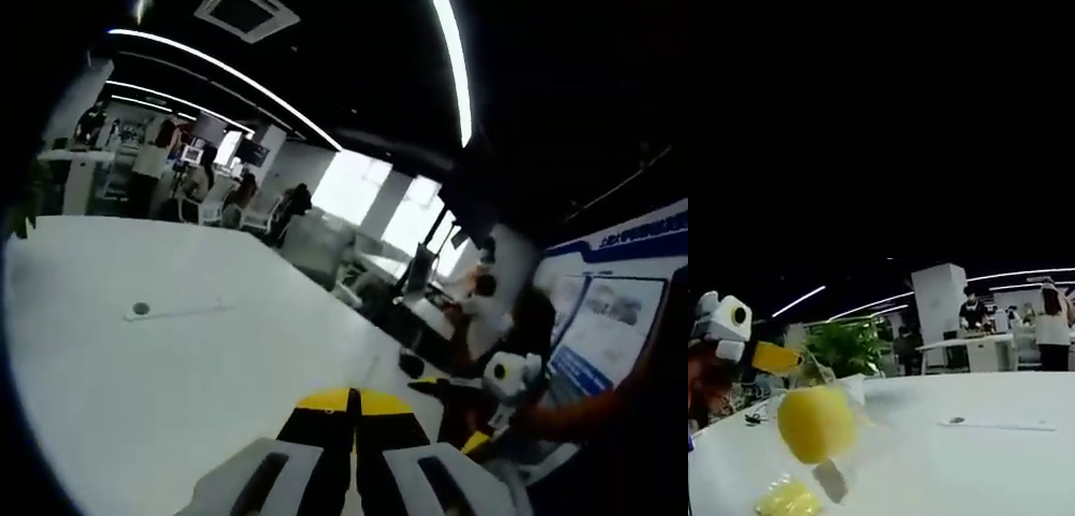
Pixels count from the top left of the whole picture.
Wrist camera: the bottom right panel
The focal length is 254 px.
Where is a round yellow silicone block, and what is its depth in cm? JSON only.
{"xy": [817, 422], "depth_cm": 21.2}
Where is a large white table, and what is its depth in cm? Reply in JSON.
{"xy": [1046, 499], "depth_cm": 29.7}
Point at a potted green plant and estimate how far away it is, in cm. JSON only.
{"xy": [843, 347], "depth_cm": 80.1}
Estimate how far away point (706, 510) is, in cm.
41.0
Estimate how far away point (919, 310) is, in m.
5.406
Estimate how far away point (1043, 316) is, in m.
2.115
